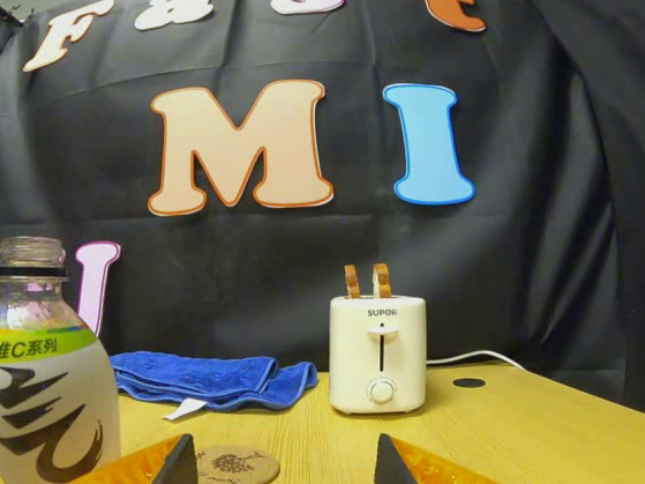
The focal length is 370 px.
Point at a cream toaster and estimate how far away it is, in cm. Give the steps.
Position in the image: (375, 352)
Edge pixels: (329, 340), (427, 340)
Size in pixels = 427 - 329 = 98 px
Actual size ≈ 9.8 cm
Distance = focal length · actual size / size in pixels = 370 · 9.8 / 98 = 37.0 cm
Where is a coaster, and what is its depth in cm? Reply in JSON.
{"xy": [239, 467], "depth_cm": 26.6}
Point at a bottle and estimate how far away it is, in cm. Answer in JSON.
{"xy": [40, 391], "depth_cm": 8.9}
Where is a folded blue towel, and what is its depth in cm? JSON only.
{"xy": [214, 377], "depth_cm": 46.7}
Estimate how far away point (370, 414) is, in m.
0.379
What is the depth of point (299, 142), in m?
0.550
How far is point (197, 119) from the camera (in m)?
0.565
